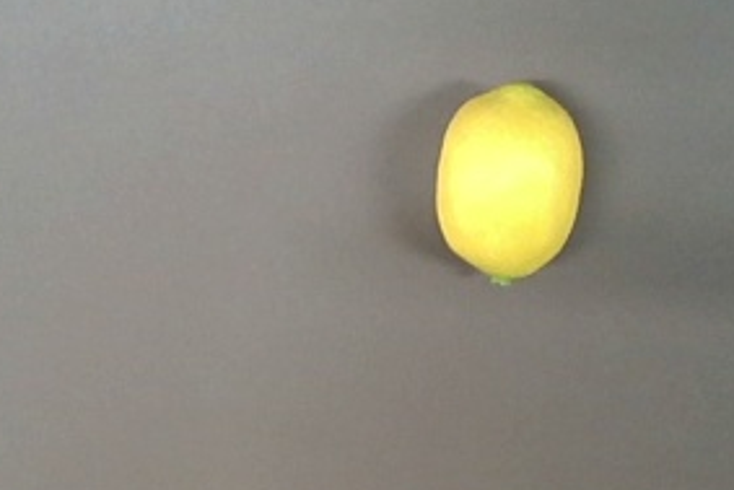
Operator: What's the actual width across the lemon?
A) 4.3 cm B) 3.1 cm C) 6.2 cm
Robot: C)
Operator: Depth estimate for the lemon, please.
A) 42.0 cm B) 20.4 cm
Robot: A)
